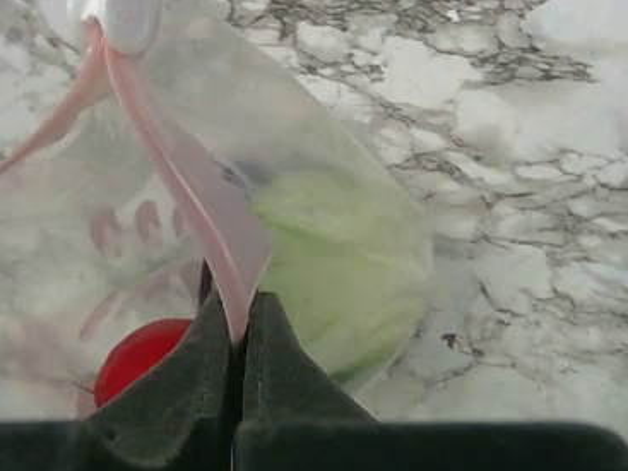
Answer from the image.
depth of the spot at (515, 161): 0.398 m.
the spot at (538, 96) distance to camera: 0.398 m.
relative depth the spot at (57, 72) wrt the spot at (555, 175): 0.096 m.
direct distance the spot at (469, 112)–the spot at (560, 175): 0.064 m.
distance camera to the spot at (469, 112): 0.407 m.
lens-to-spot at (560, 175) distance: 0.391 m.
